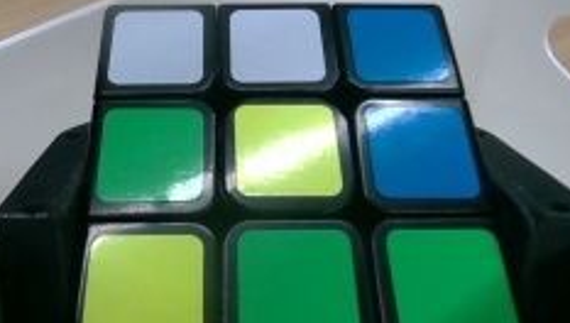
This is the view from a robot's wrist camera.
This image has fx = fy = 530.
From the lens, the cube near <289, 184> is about 8.0 cm away.
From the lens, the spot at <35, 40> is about 14.3 cm away.
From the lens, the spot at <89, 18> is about 15.0 cm away.
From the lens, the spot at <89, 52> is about 16.0 cm away.
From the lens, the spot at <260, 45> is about 9.1 cm away.
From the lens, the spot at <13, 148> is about 17.1 cm away.
